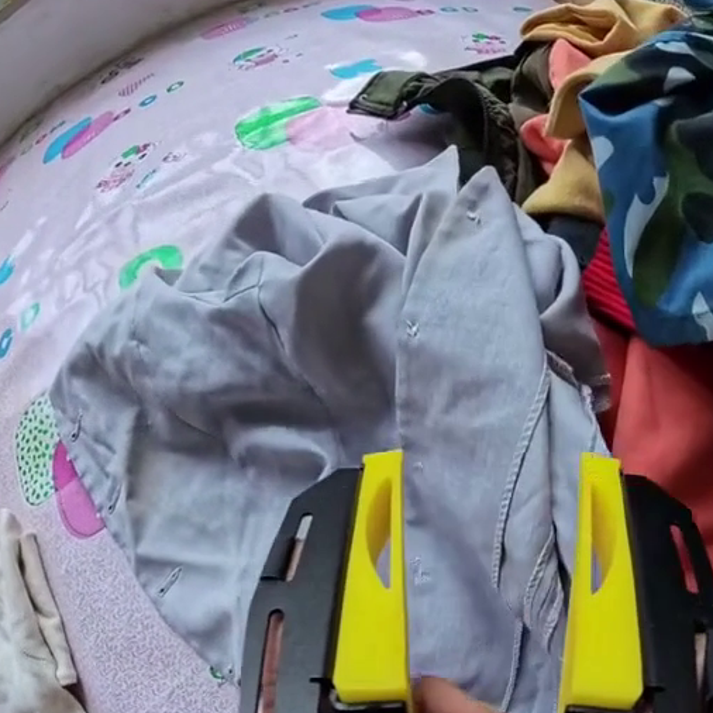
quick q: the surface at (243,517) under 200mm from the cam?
No
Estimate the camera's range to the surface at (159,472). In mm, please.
It's roughly 365mm from the lens.
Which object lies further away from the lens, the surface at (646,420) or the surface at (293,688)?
The surface at (646,420), it's more distant.
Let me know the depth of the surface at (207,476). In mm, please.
Looks like 355mm.
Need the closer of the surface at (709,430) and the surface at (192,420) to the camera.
The nearer one is the surface at (709,430).
